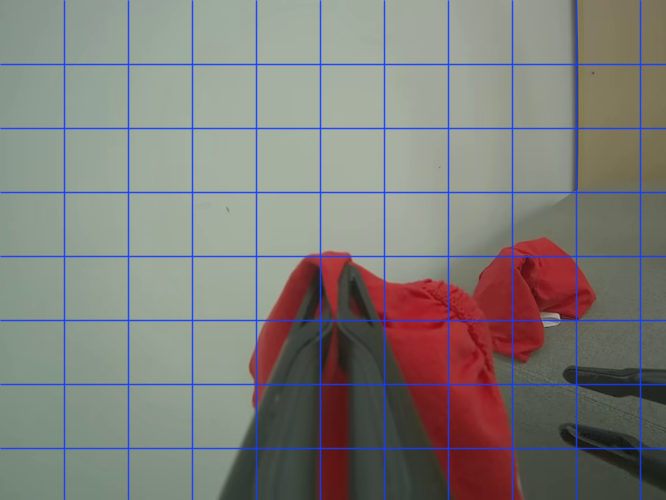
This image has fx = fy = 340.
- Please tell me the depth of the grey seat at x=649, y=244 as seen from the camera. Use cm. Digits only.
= 64.4
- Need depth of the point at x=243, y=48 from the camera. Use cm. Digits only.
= 53.4
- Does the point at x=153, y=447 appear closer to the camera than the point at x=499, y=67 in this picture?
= yes
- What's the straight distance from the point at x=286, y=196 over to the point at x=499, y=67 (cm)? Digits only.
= 77.3
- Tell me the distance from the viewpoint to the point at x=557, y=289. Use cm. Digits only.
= 49.1
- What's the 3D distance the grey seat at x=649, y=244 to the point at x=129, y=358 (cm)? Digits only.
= 97.2
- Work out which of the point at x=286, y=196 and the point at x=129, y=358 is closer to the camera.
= point at x=129, y=358
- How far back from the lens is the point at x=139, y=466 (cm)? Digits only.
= 50.6
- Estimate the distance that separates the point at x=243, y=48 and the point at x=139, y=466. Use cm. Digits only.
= 68.9
